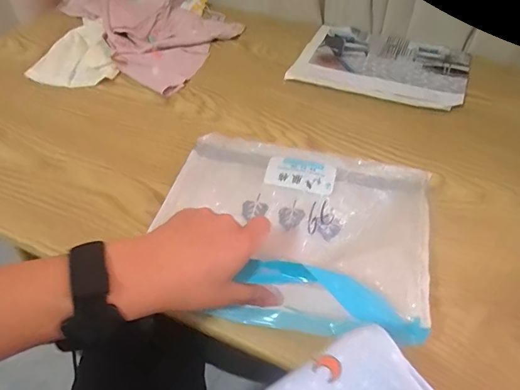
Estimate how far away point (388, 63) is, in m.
0.672
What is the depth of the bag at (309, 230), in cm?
42.7
